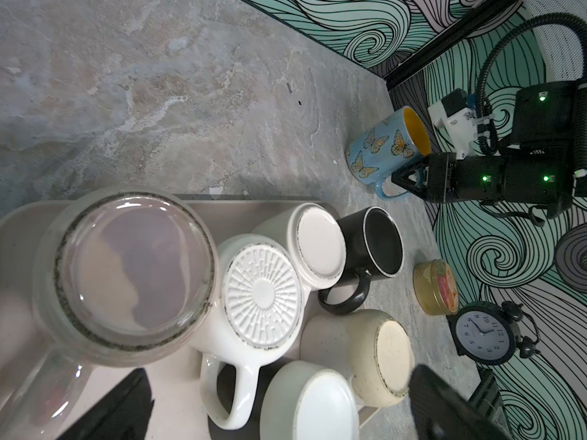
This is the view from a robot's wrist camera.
Prompt: Along the line the hand is pointing, how far ahead of the fingertips does the blue butterfly mug at (382,152) lie? Use cm. Leave out the unit.
Response: 39.1

Prompt: How far past the fingertips, in the pointing direction, is the beige plastic tray at (10,238)? Use cm. Leave out the unit.
Response: 11.0

Prompt: Do I correct left or right to get aligned with the beige plastic tray at (10,238)?
Response: left

